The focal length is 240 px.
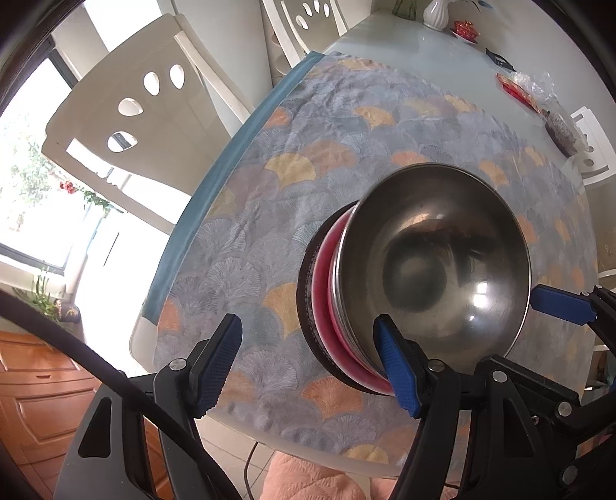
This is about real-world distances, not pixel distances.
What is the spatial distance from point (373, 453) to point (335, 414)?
0.218 feet

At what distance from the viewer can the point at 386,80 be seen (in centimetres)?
28.3

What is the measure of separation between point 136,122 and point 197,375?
401 millimetres

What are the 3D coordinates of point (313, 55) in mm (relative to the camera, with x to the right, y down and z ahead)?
(17, -355, 306)

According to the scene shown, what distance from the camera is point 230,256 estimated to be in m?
0.212

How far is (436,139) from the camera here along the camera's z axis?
0.248 metres

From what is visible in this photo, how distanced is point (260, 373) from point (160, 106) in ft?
1.415

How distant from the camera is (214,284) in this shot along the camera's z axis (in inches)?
8.09

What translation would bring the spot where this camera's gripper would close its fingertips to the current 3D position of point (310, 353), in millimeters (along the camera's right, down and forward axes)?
(5, 48, 58)

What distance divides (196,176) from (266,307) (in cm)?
34.1

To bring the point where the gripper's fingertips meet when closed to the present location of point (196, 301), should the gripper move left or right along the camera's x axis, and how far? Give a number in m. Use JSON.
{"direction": "left", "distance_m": 0.100}

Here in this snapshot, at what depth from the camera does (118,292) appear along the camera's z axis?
3.130ft

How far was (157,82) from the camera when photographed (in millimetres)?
271

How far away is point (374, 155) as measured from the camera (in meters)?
0.240

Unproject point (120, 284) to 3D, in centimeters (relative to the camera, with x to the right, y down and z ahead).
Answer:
(-96.6, 14.9, 96.4)

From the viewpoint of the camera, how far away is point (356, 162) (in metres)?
0.237

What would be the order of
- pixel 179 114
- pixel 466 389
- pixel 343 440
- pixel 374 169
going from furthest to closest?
pixel 179 114 > pixel 374 169 > pixel 343 440 > pixel 466 389

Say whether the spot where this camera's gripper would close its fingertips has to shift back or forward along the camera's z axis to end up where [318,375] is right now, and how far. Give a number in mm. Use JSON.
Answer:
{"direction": "forward", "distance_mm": 53}

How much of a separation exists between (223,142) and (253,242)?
34.7 cm

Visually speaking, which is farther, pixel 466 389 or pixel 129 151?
pixel 129 151

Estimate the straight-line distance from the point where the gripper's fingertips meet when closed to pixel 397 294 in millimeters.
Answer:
65

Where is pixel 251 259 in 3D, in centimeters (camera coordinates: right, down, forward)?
(-4.7, 0.3, 21.1)

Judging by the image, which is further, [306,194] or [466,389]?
[306,194]

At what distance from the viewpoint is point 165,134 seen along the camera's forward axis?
0.323m

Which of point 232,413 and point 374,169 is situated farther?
point 374,169

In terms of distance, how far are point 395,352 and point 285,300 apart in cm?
12.5

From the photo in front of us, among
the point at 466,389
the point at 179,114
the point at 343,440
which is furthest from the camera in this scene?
the point at 179,114
